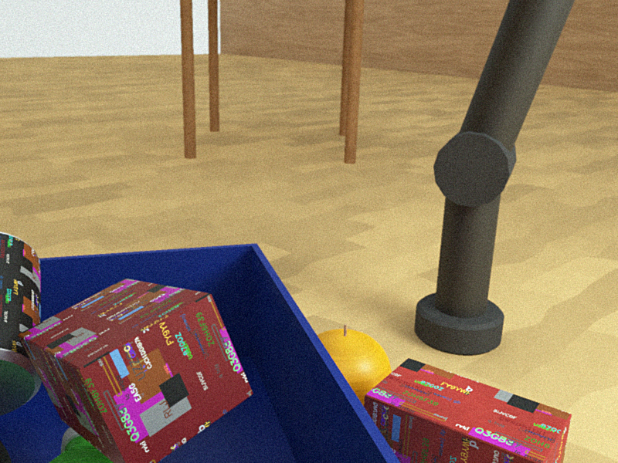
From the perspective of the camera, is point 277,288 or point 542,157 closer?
point 277,288

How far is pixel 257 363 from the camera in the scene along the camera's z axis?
617 mm

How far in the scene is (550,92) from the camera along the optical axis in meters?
3.311

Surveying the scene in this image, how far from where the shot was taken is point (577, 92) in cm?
331.5

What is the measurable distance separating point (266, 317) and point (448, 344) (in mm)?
207

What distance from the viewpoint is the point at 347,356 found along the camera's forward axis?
0.516 m

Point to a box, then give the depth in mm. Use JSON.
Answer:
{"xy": [138, 368], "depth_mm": 319}

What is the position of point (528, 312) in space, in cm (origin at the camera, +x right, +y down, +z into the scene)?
(26.1, 9.7, 77.0)

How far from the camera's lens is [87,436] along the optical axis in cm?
36.6

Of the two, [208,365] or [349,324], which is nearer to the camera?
[208,365]

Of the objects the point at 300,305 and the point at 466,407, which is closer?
the point at 466,407

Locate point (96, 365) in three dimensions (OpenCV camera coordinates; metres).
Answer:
(-0.100, 0.063, 0.307)

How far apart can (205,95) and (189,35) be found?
4.313 ft

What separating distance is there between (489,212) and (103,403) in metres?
0.440

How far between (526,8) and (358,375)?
0.349 meters

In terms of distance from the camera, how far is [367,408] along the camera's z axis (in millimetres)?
442

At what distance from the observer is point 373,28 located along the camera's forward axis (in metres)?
4.471

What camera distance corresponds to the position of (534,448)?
38.9 centimetres
